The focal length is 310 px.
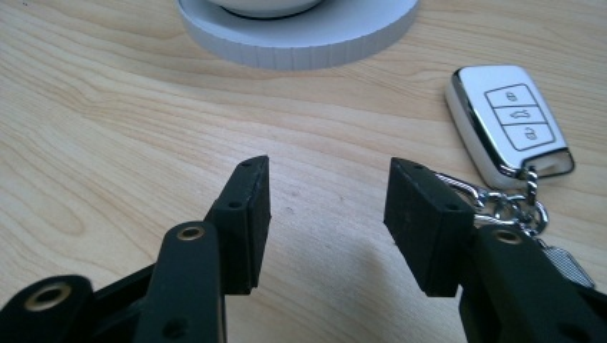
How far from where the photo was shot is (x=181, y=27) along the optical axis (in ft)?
0.681

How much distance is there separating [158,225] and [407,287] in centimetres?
10.2

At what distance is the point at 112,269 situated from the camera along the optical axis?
0.120 m

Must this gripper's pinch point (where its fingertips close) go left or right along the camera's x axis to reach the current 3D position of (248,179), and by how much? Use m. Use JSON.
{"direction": "left", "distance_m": 0.024}

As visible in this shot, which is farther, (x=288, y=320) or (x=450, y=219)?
(x=288, y=320)

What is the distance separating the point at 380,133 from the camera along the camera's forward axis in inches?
5.98

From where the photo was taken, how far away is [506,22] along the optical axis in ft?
0.653

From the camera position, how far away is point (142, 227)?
0.424 feet

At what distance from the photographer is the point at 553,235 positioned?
122 millimetres

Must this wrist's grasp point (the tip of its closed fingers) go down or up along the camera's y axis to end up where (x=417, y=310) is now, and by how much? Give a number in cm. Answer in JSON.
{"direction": "down", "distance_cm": 4.2}

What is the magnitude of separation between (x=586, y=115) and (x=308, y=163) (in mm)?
142

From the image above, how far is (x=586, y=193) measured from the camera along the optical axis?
0.430ft

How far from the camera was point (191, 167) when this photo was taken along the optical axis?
145 mm

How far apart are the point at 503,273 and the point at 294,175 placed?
0.096 meters

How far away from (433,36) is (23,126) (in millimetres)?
239

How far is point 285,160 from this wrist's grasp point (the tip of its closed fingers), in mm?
39

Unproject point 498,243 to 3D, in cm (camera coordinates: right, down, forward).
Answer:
(4.0, 1.5, 6.3)

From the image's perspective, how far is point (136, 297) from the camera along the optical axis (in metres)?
0.065

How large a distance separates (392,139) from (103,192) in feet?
0.446

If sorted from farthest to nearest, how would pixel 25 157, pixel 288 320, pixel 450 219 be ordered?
pixel 25 157, pixel 288 320, pixel 450 219

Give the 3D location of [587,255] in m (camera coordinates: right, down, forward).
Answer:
(0.108, 0.032, 0.117)

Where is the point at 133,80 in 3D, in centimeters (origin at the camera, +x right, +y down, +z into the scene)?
(-9.8, -5.3, 18.0)

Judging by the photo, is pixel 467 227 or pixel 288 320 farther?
pixel 288 320

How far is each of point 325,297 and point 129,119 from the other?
134mm

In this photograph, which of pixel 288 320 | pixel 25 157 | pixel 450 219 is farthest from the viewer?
pixel 25 157

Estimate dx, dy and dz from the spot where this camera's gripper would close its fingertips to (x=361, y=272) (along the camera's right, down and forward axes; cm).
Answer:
(1.3, 3.1, 0.4)

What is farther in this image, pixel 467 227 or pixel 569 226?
pixel 569 226
